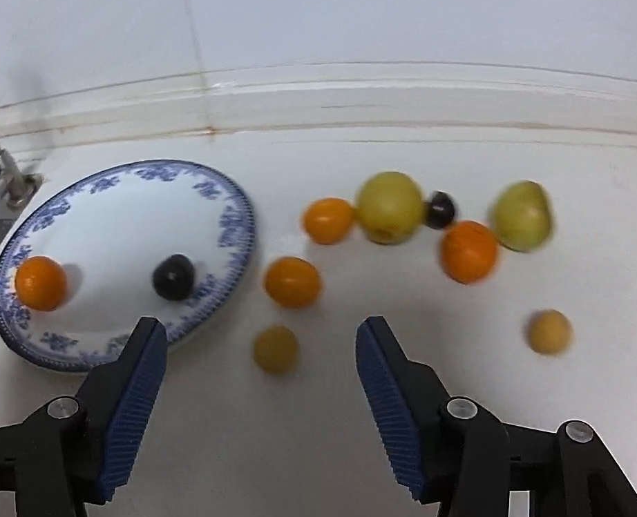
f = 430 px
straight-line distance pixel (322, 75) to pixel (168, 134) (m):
0.18
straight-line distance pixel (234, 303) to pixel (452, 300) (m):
0.14
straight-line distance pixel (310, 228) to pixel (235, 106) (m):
0.18
